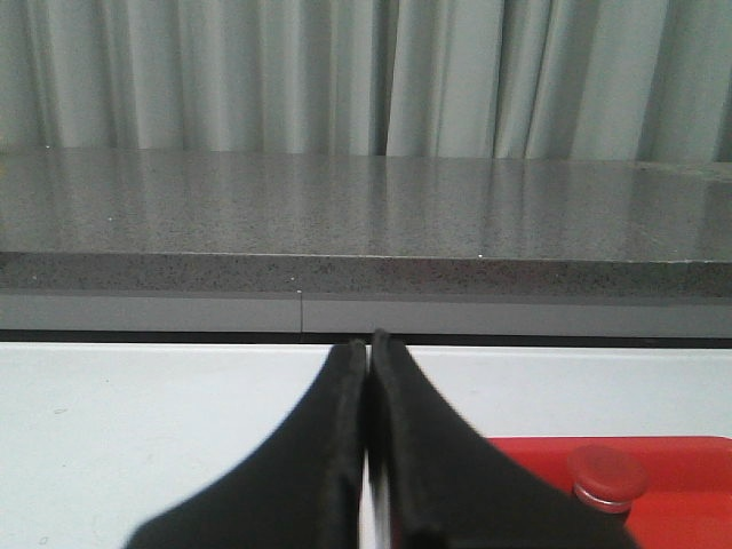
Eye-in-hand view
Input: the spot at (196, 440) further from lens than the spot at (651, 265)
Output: No.
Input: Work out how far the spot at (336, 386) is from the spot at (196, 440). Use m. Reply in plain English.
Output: Best guess: 0.377 metres.
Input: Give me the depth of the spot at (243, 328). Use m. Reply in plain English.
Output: That's 0.577 metres.
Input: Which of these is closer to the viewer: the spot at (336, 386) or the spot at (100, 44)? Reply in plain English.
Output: The spot at (336, 386) is nearer the lens.
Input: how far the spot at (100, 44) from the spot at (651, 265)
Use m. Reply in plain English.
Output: ~0.981 metres
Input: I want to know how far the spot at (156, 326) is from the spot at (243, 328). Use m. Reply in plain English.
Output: 0.087 metres
